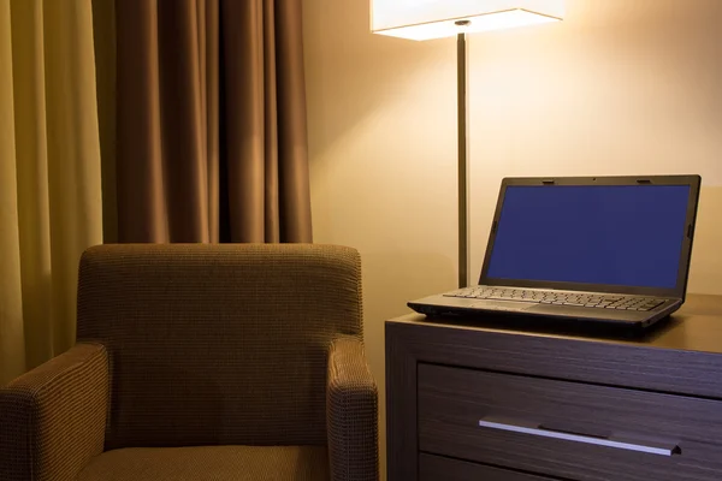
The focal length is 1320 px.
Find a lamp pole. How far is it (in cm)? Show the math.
Position in the image: (461, 153)
Opposite edges: (461, 21), (463, 285)
Size in pixels = √((463 − 461)² + (285 − 21)²) = 264 px
Real size ≈ 54.8 cm
Depth = focal length × real size ÷ size in pixels = 1320 × 54.8 ÷ 264 = 274.0 cm
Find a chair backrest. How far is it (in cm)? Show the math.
Position in the image: (217, 338)
Opposite edges: (80, 340), (361, 333)
Size in pixels = √((361 − 80)² + (340 − 333)²) = 281 px
Real size ≈ 52.2 cm
Depth = focal length × real size ÷ size in pixels = 1320 × 52.2 ÷ 281 = 245.2 cm
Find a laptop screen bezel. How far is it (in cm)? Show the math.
Position in the image: (602, 286)
Opposite edges: (486, 245), (693, 226)
Size in pixels = √((693 − 486)² + (245 − 226)²) = 208 px
Real size ≈ 35.4 cm
Depth = focal length × real size ÷ size in pixels = 1320 × 35.4 ÷ 208 = 224.7 cm
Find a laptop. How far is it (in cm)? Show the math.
Position in the image: (584, 250)
Opposite edges: (408, 303), (692, 226)
Size in pixels = √((692 − 408)² + (303 − 226)²) = 294 px
Real size ≈ 51.7 cm
Depth = focal length × real size ÷ size in pixels = 1320 × 51.7 ÷ 294 = 232.1 cm
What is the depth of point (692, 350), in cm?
194.0
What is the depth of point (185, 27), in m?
2.693
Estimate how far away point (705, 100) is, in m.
2.505
